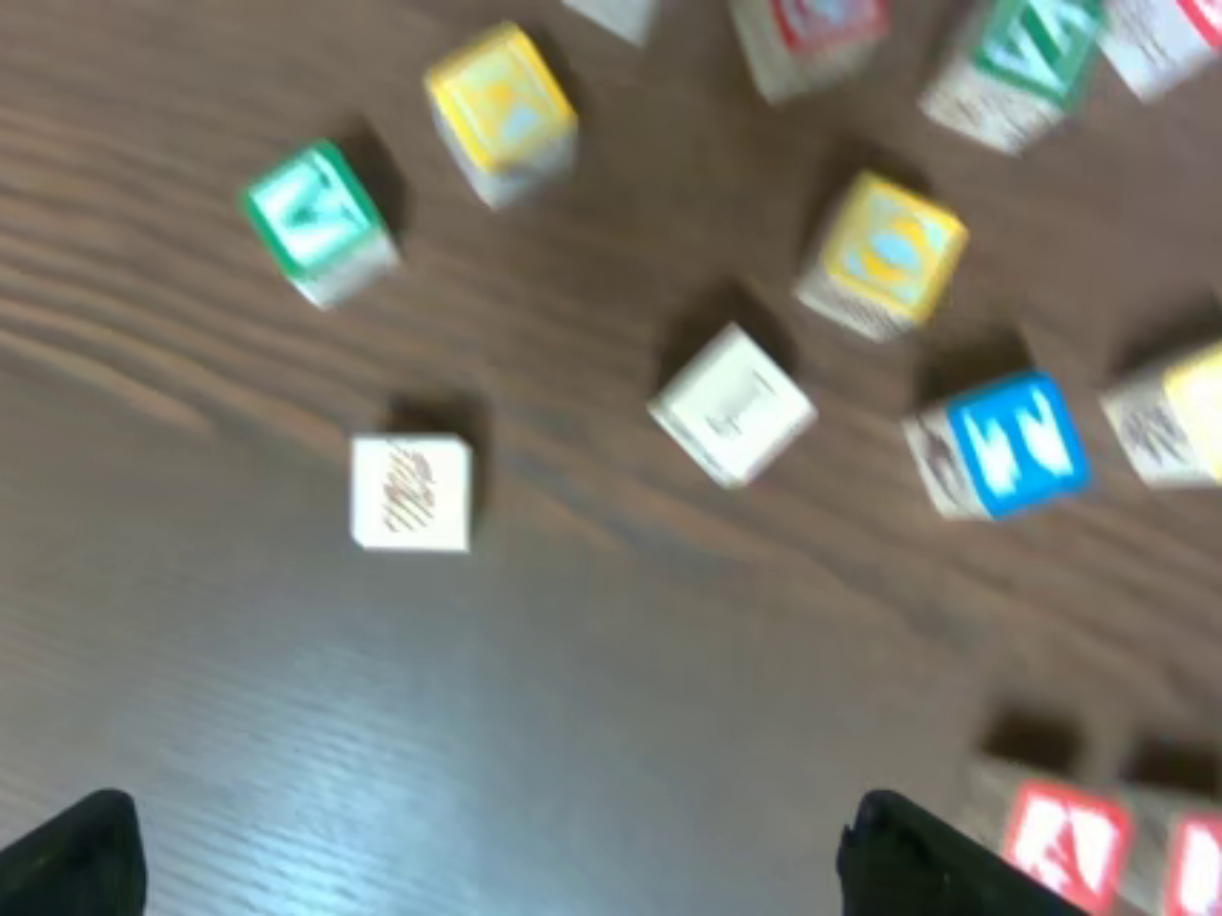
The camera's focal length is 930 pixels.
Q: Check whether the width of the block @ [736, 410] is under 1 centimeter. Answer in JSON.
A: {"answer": false}
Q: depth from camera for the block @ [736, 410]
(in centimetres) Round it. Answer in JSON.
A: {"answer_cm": 25}
